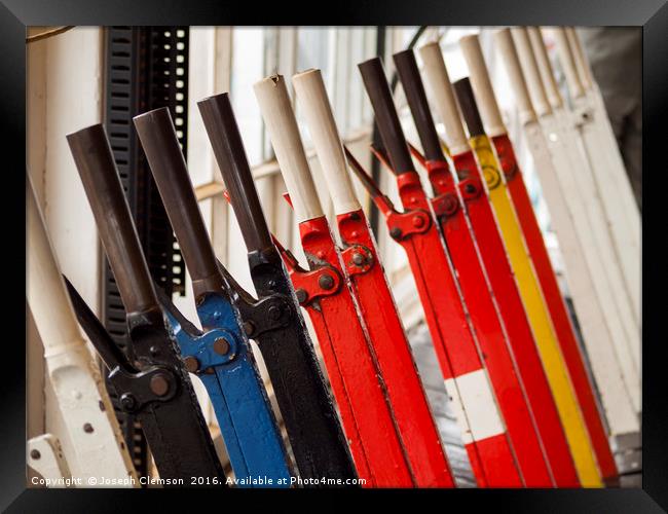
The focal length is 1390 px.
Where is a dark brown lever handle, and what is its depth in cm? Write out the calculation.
Position in the image: (179, 197)
Edge pixels: (150, 111), (210, 290)
Span in the image = √((210 - 150)² + (290 - 111)²) = 189 px
Physical span ≈ 22.5 cm
Distance = focal length × physical span / span in the image = 1390 × 22.5 / 189 = 165.5 cm
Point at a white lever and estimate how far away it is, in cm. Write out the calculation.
Position in the image: (71, 363)
Edge pixels: (26, 182), (108, 476)
Span in the image = √((108 - 26)² + (476 - 182)²) = 305 px
Physical span ≈ 35.7 cm
Distance = focal length × physical span / span in the image = 1390 × 35.7 / 305 = 162.7 cm
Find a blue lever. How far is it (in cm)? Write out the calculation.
Position in the image: (233, 391)
Edge pixels: (198, 304), (272, 485)
Span in the image = √((272 - 198)² + (485 - 304)²) = 196 px
Physical span ≈ 23.8 cm
Distance = focal length × physical span / span in the image = 1390 × 23.8 / 196 = 168.8 cm
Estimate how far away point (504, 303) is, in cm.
241.6
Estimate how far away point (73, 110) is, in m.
2.23
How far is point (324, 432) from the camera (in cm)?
178.6
